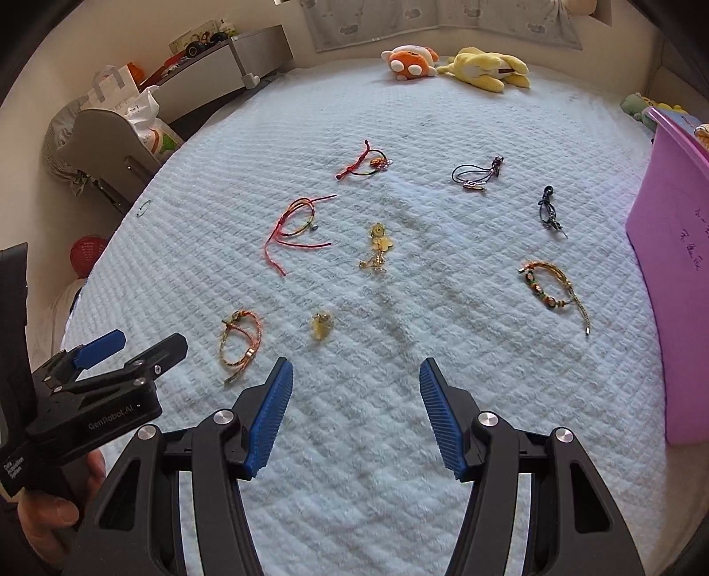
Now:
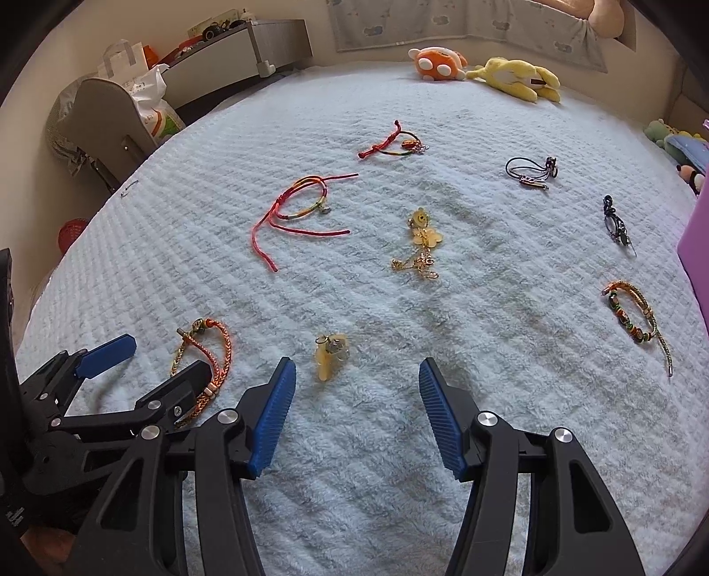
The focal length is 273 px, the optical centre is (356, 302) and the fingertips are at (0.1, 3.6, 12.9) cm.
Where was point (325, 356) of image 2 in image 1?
[318, 325]
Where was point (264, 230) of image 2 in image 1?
[272, 245]
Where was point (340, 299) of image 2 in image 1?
[326, 290]
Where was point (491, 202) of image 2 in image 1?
[432, 210]
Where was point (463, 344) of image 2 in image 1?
[400, 312]
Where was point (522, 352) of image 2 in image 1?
[443, 316]
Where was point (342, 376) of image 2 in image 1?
[330, 336]
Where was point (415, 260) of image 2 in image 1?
[373, 261]
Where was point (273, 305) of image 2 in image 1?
[285, 298]
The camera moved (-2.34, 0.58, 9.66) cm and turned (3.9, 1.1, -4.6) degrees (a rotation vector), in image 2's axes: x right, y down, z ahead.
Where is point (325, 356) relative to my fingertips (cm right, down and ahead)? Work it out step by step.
In image 1: (318, 325)
Lens distortion: small
Without the rotation = (318, 325) rotated by (-3.9, -1.1, 4.6) degrees = (310, 341)
Parallax in x = 310 - 325 = -15 px
Pixels from centre = 310 - 356 = -46 px
Depth = (focal length * move right - pixels from centre * move ahead) / parallax = (273 * (-2.34) - (-46) * 9.66) / (-15) = (-638.82 - (-444.36)) / (-15) = -194.46 / (-15) = 13.0 cm
Right of the camera = (x - centre x) * depth / focal length = (325 - 356) * 13.0 / 273 = -1.5 cm
Down from the camera = (y - centre y) * depth / focal length = (356 - 302) * 13.0 / 273 = 2.6 cm
From the fingertips = (right, down, depth) - fingertips = (-1.5, 2.6, 13.0) - (0.1, 3.6, 12.9) = (-1.6, -1.0, 0.1) cm
Would the fingertips close on that exact spot? maybe
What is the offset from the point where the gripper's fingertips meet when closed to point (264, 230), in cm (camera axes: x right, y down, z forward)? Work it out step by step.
In image 1: (272, 245)
Lens distortion: small
Without the rotation = (272, 245) rotated by (-3.9, -1.1, 4.6) degrees = (271, 257)
Parallax in y = 257 - 230 = 27 px
Pixels from centre = 257 - 302 = -45 px
Depth = (focal length * move down - pixels from centre * move ahead) / parallax = (273 * 0.58 - (-45) * 9.66) / 27 = (158.34 - (-434.7)) / 27 = 593.04 / 27 = 22.0 cm
Right of the camera ~ -7.9 cm
Down from the camera ~ -6.3 cm
From the fingertips = (right, down, depth) - fingertips = (-7.9, -6.3, 22.0) - (0.1, 3.6, 12.9) = (-8.0, -9.9, 9.1) cm
Would the fingertips close on that exact spot? no
